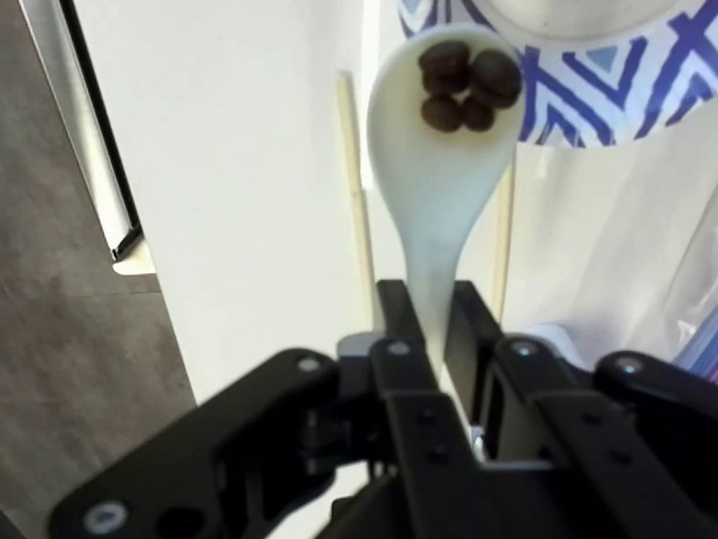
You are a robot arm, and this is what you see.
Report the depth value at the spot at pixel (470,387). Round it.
14 centimeters
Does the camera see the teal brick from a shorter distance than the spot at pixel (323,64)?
can't see any teal brick
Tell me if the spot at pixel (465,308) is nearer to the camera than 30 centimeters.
yes
